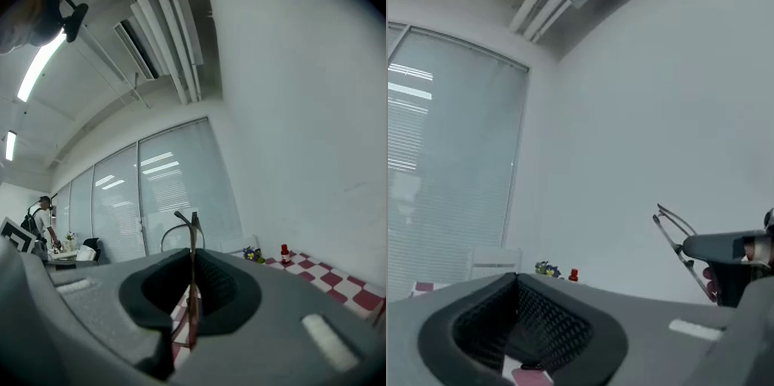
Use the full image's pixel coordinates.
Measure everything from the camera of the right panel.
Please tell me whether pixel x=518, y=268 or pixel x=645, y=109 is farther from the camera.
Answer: pixel x=518, y=268
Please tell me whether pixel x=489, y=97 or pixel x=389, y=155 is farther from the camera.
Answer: pixel x=489, y=97
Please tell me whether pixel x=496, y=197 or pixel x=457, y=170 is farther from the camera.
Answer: pixel x=496, y=197
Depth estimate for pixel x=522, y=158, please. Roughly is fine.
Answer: 116 cm
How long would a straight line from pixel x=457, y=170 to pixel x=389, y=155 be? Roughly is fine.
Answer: 42 cm
